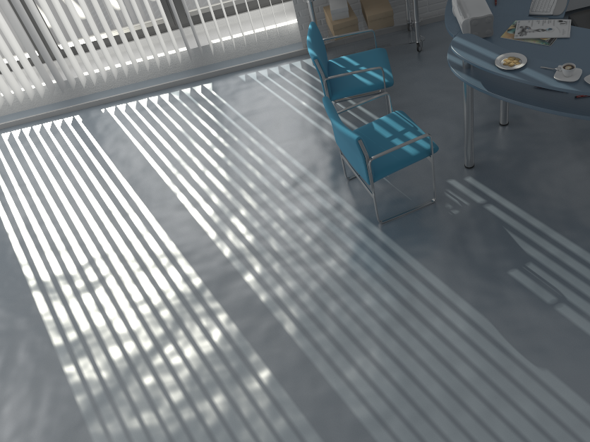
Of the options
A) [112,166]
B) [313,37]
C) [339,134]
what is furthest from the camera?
[112,166]

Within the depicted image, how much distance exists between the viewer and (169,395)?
11.0 ft

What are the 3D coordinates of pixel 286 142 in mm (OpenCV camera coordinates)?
(-66, -587, 4705)

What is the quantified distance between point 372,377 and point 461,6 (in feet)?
7.58

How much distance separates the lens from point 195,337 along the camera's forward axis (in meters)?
3.60

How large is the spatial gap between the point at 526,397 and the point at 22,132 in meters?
4.73

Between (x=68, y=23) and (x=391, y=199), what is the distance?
127 inches

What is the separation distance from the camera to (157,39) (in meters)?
5.87

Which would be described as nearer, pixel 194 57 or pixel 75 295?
pixel 75 295

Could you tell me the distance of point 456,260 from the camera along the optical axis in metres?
3.59

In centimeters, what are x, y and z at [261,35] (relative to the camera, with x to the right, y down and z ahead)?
(-30, -166, 563)

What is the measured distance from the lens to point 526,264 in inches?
137

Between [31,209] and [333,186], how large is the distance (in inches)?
92.3

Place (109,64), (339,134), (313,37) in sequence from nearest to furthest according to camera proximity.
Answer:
(339,134) → (313,37) → (109,64)

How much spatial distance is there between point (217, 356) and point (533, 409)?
64.8 inches

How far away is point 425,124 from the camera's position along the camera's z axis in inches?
178

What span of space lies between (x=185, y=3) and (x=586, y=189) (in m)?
3.85

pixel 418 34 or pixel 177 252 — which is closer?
pixel 177 252

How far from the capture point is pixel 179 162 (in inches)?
190

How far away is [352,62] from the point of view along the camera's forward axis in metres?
4.54

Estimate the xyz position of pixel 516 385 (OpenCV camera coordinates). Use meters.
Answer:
(1.06, 0.79, 2.99)

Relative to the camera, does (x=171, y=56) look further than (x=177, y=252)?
Yes

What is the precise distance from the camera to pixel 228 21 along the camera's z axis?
18.0ft
